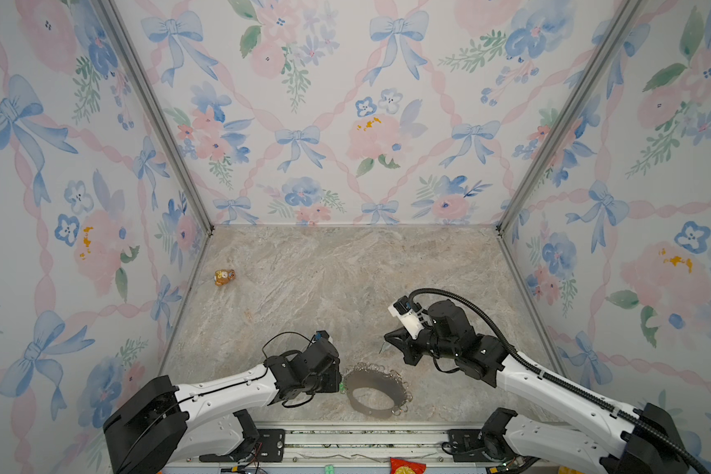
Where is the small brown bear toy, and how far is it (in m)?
(221, 277), 1.036 m
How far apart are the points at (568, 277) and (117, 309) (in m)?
1.23
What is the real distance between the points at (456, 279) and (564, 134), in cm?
54.2
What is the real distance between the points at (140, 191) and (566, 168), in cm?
124.5
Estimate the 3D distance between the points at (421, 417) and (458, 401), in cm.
11.5
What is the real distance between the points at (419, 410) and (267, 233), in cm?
80.8
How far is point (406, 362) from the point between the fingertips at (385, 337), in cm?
9.7
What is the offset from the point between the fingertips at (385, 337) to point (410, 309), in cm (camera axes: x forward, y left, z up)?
-10.0, -4.2, 8.7
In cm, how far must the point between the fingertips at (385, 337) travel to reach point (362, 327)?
18.5
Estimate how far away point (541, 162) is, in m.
1.01
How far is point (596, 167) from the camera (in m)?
0.83
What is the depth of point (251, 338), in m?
0.94
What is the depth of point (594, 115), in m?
0.83
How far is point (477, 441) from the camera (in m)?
0.76
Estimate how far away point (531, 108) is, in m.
0.91
